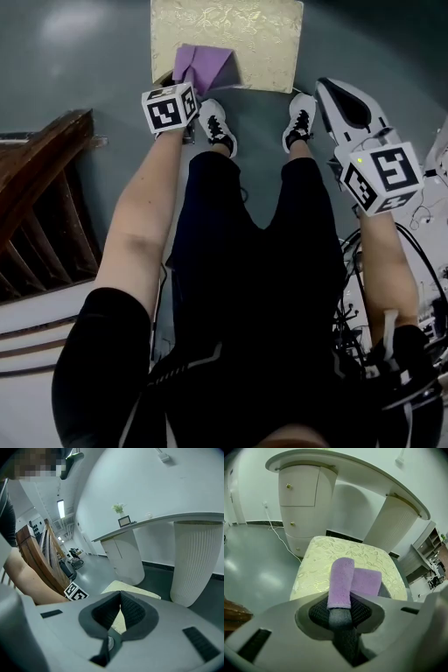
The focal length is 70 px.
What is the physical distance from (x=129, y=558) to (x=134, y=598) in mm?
613

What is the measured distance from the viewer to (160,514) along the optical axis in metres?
0.50

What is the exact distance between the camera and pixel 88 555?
13.516 ft

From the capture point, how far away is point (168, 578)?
0.66m

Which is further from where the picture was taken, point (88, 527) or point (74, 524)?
point (74, 524)

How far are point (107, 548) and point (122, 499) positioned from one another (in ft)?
2.47

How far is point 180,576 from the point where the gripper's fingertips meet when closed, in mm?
468

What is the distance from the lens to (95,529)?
1835mm

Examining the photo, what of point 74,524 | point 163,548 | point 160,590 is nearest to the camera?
point 160,590

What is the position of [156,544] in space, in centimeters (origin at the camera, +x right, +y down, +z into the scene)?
(57.6, -20.3, 74.6)

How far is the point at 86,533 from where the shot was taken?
2725 millimetres

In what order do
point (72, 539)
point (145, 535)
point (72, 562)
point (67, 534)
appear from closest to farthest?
point (145, 535), point (72, 562), point (67, 534), point (72, 539)

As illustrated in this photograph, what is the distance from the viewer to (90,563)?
2.58 metres

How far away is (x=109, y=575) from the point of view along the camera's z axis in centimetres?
140.3

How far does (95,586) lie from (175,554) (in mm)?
1329

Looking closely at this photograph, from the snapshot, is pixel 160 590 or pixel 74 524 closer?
pixel 160 590

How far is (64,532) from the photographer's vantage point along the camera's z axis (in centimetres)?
421.4

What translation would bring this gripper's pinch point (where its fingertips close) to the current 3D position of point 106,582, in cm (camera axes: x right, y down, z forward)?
(-12.7, 37.5, 114.7)

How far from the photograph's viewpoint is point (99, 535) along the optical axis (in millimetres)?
1866

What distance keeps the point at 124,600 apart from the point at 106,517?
4.768 feet

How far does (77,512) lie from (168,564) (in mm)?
3331

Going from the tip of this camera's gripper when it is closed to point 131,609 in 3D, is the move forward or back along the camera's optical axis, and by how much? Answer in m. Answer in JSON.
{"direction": "back", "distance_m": 0.032}

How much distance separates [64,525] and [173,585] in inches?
196.59

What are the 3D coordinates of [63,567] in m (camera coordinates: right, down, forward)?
(-1.384, 0.214, 1.702)

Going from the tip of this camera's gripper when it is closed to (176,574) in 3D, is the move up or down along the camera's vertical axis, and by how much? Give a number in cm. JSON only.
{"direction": "down", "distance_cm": 5.2}

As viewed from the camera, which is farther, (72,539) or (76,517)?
(72,539)

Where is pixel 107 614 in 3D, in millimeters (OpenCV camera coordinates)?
(-8, 74, 77)
